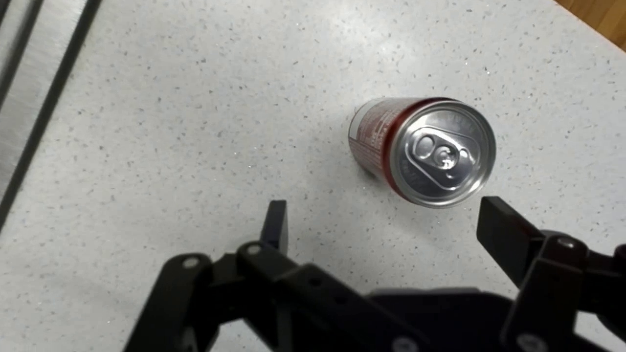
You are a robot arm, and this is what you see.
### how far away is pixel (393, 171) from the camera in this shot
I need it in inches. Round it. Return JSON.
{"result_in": 7}

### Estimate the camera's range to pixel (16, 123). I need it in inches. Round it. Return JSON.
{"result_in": 10}

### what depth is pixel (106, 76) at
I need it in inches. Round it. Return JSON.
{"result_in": 10}

